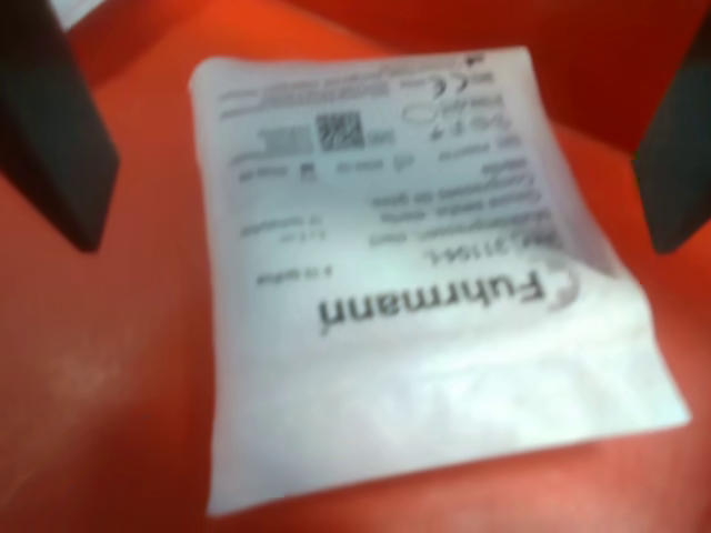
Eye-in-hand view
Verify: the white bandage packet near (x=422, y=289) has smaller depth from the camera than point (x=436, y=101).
Yep.
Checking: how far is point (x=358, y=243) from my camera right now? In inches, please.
4.4in.
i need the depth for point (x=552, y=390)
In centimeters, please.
10.0cm.
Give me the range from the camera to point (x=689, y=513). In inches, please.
4.6in.
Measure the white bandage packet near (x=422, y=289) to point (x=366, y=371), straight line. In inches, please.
0.7in.
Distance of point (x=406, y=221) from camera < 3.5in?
Nope.
